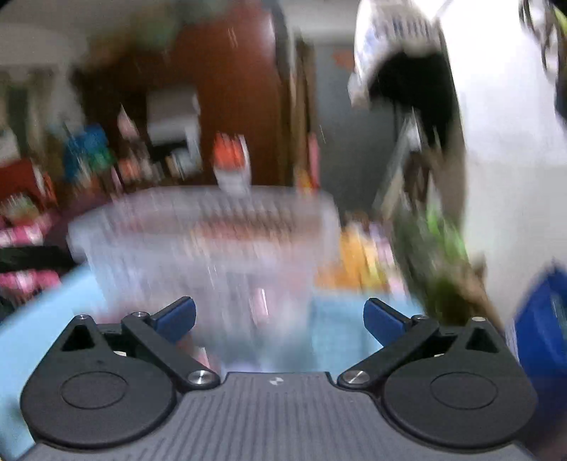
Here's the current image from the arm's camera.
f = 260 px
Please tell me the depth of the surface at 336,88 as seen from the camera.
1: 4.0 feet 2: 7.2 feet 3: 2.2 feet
2: 7.2 feet
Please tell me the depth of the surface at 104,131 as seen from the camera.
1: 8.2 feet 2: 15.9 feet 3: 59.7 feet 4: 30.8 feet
1: 8.2 feet
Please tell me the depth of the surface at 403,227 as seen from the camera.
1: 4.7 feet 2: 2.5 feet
2: 2.5 feet
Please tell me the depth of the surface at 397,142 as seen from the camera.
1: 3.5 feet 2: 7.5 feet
2: 7.5 feet
